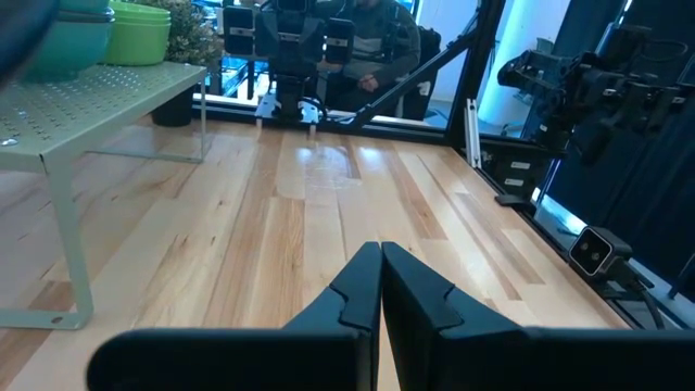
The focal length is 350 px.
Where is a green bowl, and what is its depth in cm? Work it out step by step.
Pixel: (138, 42)
Edges: (135, 66), (137, 24)
Size in the image = √((137 − 135)² + (66 − 24)²) = 42 px
True size ≈ 4.5 cm
Distance = focal length × true size ÷ size in the image = 350 × 4.5 ÷ 42 = 37.5 cm
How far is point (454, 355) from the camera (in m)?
0.05
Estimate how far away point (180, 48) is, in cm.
53.4
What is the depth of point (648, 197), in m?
2.01
